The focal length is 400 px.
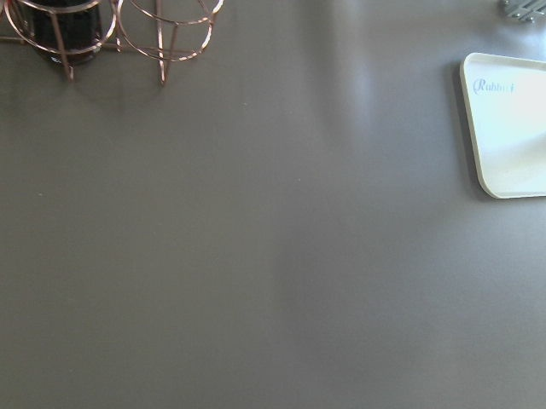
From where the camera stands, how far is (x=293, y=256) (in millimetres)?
424

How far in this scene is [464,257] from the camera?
20.79 inches

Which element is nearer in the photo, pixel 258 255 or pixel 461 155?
pixel 258 255

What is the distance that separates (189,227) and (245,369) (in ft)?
0.485

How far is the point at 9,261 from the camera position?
31.9 centimetres

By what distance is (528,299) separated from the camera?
0.563m

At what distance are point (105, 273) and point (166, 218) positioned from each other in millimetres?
72

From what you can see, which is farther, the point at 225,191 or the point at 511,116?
the point at 511,116

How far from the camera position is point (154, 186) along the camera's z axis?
37.6 cm

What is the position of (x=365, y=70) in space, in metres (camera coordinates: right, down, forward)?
(0.118, -0.175, 0.509)

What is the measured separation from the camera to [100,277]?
0.344 m

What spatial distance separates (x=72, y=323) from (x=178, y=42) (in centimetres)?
28.8

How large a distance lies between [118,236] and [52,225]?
5.3 centimetres

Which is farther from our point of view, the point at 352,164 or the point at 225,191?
the point at 352,164

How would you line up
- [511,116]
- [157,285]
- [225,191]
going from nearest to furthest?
1. [157,285]
2. [225,191]
3. [511,116]

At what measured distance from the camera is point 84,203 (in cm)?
34.9

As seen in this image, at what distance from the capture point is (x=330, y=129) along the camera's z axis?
0.471 m

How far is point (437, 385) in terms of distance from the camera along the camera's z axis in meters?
0.477

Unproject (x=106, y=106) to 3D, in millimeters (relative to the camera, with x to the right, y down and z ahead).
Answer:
(-156, -93, 370)

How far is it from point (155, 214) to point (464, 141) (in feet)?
1.432

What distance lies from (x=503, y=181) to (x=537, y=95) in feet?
0.581

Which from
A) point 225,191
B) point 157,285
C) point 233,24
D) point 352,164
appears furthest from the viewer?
point 352,164

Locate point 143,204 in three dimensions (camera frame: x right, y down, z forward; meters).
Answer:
(-0.120, -0.003, 0.369)
